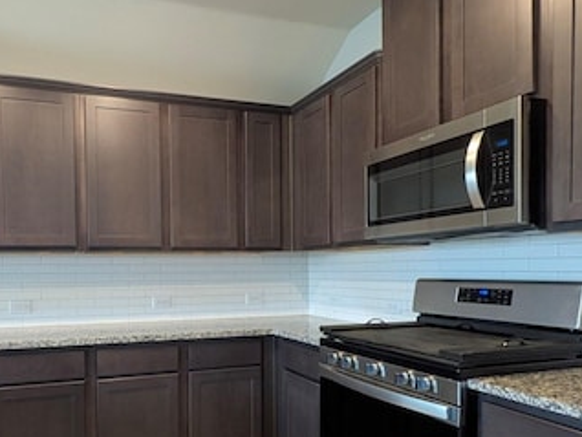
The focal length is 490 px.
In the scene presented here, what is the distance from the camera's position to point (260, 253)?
11.9ft

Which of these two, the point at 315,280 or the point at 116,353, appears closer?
the point at 116,353

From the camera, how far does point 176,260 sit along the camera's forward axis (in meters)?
3.36

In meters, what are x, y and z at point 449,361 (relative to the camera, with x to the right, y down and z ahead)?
(0.50, 0.49, 1.74)

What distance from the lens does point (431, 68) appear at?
233 centimetres

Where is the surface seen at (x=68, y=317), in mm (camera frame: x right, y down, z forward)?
(-1446, 638, 2947)

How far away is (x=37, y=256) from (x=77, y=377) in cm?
92

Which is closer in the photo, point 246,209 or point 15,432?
point 15,432

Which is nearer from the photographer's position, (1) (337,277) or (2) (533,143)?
(2) (533,143)

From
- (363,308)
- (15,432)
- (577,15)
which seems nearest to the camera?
(577,15)

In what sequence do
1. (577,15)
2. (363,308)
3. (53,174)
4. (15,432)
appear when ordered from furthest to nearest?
(363,308) → (53,174) → (15,432) → (577,15)

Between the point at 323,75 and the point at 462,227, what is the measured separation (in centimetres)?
208

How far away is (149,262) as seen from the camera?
326 cm

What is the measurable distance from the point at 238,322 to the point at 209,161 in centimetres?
108

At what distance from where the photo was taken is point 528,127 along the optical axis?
1925 millimetres

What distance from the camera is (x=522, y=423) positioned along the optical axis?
5.14 ft

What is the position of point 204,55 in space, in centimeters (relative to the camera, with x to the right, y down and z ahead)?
(-60, -104, 334)

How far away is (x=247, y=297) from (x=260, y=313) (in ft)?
0.54

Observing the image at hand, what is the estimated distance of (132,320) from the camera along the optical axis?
10.3ft

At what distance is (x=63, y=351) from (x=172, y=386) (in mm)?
656

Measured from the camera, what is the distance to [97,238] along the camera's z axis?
110 inches

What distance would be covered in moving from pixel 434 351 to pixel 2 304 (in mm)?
2462

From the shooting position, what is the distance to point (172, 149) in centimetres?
310
